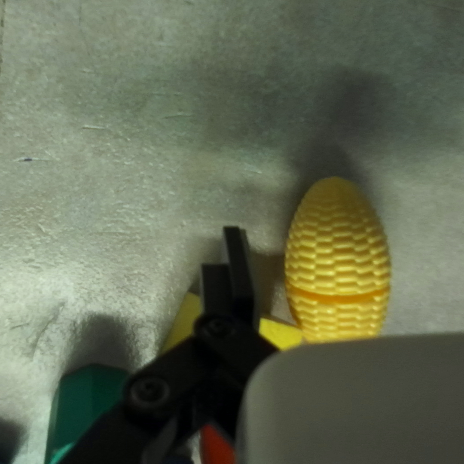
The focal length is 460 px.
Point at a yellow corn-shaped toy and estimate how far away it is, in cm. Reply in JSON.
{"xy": [337, 249], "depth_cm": 15.7}
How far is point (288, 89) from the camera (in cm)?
16.8
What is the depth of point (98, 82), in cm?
15.7
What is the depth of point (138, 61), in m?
0.157
